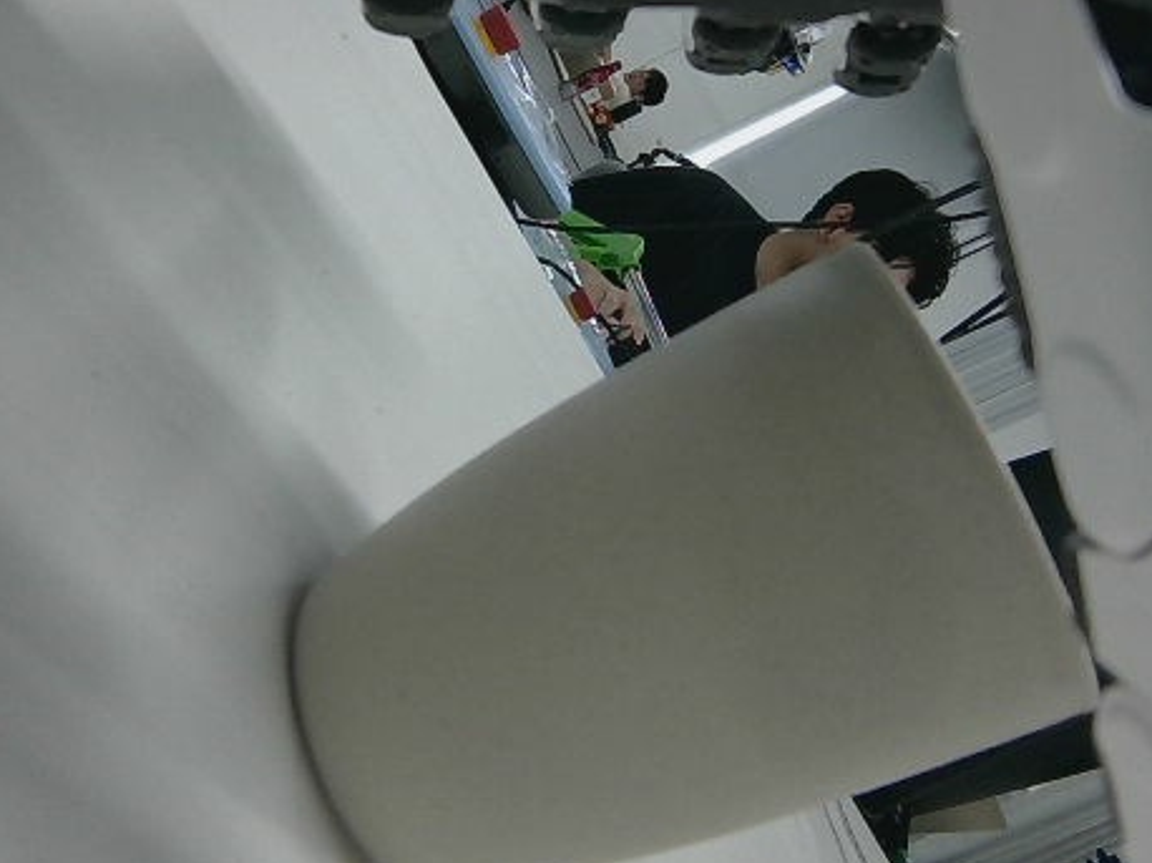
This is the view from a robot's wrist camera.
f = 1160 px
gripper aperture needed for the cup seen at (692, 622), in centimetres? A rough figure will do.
Approx. 6 cm.
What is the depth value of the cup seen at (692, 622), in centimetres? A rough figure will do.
Approx. 15 cm.
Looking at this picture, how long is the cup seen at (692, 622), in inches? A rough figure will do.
Approx. 4 in.
